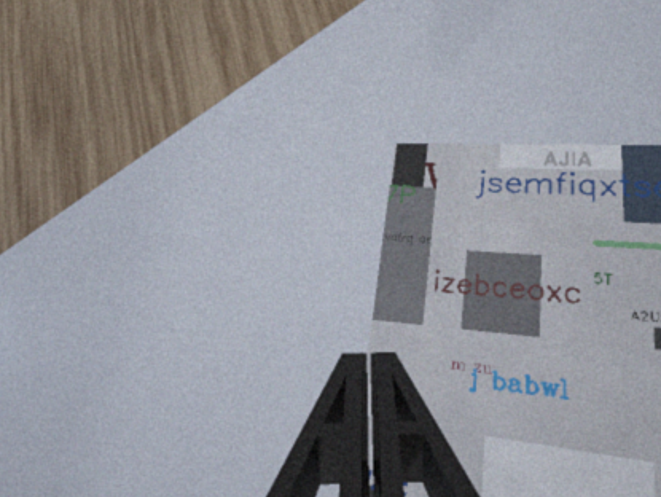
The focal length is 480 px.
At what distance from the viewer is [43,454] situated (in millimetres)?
219

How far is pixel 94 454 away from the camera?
0.211m

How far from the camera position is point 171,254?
0.230 metres

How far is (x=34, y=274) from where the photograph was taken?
25.1 centimetres

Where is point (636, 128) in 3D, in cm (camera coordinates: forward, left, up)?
(18.0, -12.2, 4.8)

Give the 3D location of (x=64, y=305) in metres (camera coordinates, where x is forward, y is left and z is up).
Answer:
(0.239, 0.124, -0.026)

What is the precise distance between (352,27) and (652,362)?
0.196 meters

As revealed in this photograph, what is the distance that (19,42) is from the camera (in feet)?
1.032

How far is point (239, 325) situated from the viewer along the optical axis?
0.208 metres

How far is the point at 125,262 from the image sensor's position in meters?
0.236

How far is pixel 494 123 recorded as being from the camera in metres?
0.199

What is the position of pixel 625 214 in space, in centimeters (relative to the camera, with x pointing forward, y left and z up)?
(17.3, -11.1, 1.3)

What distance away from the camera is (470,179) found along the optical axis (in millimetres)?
195
